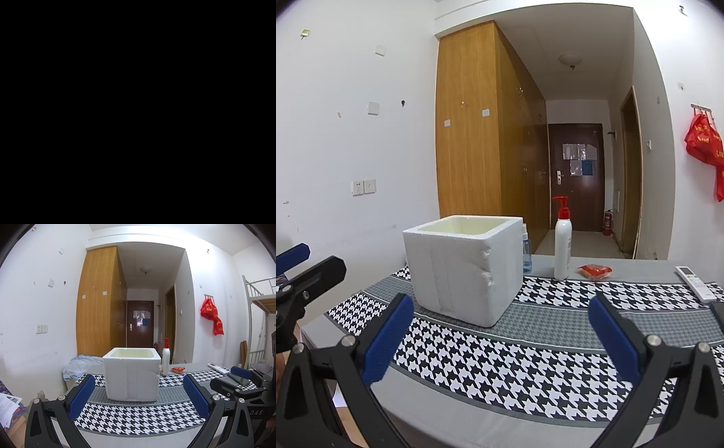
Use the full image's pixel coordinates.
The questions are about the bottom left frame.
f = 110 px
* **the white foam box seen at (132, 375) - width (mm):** 175
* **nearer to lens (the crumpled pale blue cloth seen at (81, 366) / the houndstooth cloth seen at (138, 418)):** houndstooth cloth
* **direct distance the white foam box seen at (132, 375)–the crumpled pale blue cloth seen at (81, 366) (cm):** 118
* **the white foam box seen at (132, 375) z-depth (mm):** 316
